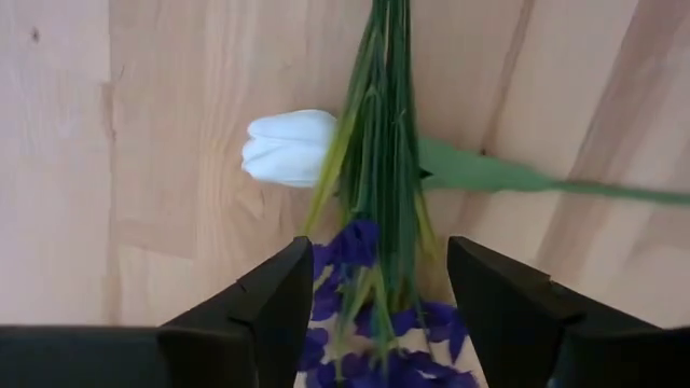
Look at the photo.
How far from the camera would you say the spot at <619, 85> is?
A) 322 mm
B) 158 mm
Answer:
B) 158 mm
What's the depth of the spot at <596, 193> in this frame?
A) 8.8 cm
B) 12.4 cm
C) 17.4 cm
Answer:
C) 17.4 cm
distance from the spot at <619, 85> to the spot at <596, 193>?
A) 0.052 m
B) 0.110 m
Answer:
A) 0.052 m
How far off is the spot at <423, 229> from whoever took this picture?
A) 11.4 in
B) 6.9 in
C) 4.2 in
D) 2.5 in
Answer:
B) 6.9 in
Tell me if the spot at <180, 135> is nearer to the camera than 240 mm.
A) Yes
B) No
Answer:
A) Yes
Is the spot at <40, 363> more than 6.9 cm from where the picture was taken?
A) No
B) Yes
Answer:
A) No
